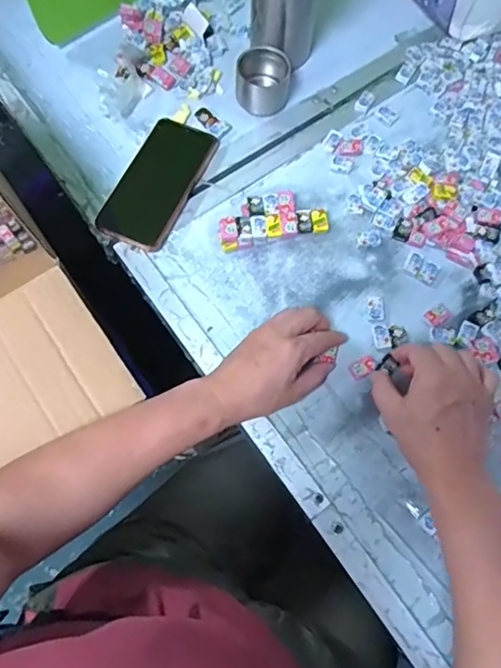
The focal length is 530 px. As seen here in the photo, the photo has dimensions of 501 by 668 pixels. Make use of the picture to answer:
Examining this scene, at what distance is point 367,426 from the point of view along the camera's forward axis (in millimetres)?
521

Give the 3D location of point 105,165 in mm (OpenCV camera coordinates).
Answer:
(-170, -199, 620)

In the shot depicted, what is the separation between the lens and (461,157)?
0.60 meters

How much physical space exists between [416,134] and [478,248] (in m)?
0.17

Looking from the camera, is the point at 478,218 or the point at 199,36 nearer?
the point at 478,218

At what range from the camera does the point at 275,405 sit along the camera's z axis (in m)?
0.49

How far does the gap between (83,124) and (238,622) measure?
0.56 metres

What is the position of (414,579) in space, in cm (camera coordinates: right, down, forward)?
(14.9, 22.3, 47.8)

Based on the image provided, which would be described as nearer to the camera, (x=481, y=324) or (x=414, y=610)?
(x=414, y=610)

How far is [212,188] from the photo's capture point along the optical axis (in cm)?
61.3

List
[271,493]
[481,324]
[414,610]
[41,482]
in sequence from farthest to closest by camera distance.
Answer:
[271,493], [481,324], [414,610], [41,482]

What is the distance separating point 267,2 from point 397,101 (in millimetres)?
192

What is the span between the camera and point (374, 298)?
563 mm

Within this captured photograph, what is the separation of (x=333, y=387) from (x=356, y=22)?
0.49 m

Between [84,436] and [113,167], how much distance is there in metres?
0.33

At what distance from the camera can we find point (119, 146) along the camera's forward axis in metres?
0.62

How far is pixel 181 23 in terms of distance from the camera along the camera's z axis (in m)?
0.68

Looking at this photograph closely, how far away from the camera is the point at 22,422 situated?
0.48 meters

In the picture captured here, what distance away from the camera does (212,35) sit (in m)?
0.68

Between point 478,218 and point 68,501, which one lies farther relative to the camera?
point 478,218

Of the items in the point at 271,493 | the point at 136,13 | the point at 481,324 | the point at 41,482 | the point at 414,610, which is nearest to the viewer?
the point at 41,482

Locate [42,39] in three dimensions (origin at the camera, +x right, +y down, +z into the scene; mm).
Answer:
(-258, -364, 651)
